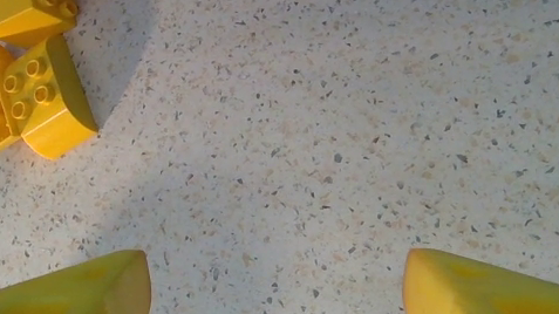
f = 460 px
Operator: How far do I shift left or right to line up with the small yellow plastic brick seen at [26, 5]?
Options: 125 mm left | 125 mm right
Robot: 125 mm left
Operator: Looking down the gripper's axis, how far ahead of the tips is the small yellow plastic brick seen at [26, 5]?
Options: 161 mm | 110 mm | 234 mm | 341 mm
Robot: 161 mm
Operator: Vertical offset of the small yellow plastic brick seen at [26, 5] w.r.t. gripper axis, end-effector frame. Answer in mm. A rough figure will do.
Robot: 14 mm up
